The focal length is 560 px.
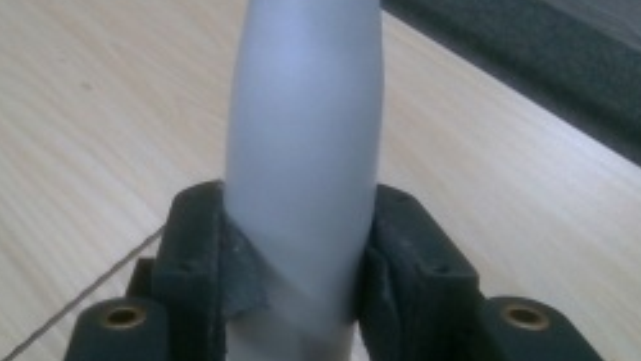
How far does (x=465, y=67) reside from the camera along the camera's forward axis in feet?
1.291

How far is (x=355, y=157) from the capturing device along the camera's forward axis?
0.084 meters

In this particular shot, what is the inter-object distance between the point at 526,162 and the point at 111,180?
0.803 ft

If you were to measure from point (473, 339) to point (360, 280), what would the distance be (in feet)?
0.079

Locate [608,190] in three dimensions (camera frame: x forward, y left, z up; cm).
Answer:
(34.5, -16.2, -0.6)

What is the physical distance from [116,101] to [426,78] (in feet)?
0.670

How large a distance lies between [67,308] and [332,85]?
0.785 ft

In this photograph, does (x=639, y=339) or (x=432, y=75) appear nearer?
(x=639, y=339)

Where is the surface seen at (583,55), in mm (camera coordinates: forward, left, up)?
(1348, -579, 281)

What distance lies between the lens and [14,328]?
0.254 metres

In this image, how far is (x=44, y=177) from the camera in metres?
0.306

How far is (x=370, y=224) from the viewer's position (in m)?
0.093

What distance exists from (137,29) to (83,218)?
0.160 meters

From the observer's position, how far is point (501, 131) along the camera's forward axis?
0.363 meters

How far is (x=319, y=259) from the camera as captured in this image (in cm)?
8.6

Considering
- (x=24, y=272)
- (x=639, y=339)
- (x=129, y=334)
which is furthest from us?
(x=639, y=339)

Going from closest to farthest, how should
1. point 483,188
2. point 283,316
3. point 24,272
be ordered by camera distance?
point 283,316
point 24,272
point 483,188

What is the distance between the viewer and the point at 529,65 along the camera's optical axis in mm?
1322

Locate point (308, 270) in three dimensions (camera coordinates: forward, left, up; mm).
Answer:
(87, 2, -14)

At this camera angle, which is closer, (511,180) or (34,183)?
(34,183)

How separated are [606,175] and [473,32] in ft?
3.580

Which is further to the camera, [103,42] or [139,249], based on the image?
[103,42]

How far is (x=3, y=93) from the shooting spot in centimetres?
34.1
